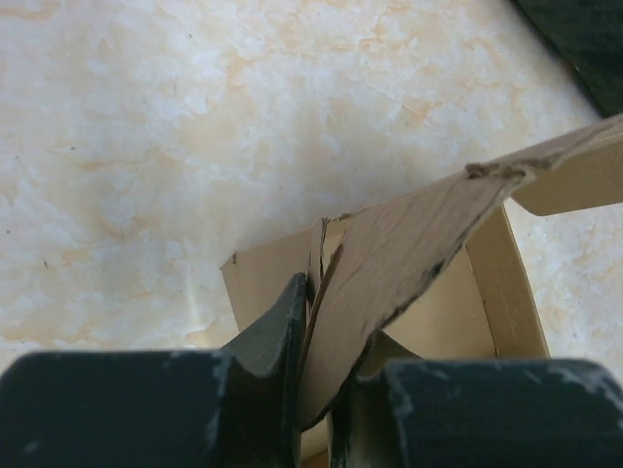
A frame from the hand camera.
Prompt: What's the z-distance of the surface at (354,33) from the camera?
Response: about 41.1 cm

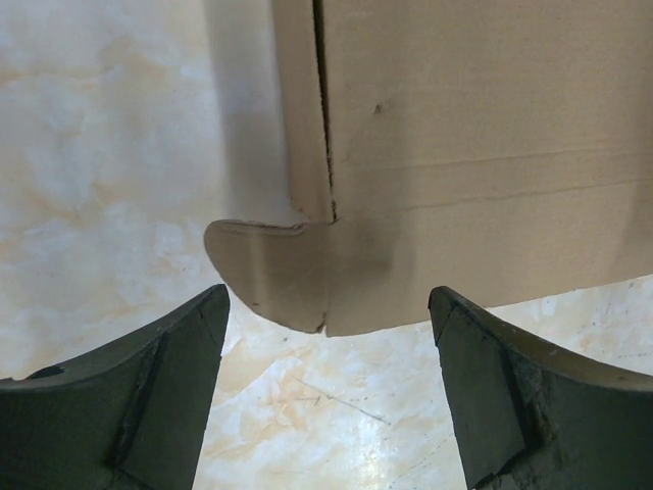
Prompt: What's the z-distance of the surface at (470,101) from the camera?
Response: about 15.3 cm

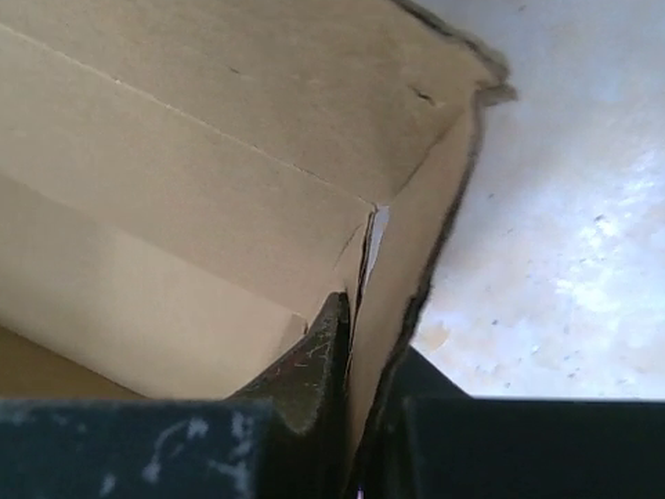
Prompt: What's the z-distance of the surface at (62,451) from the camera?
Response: about 3.3 cm

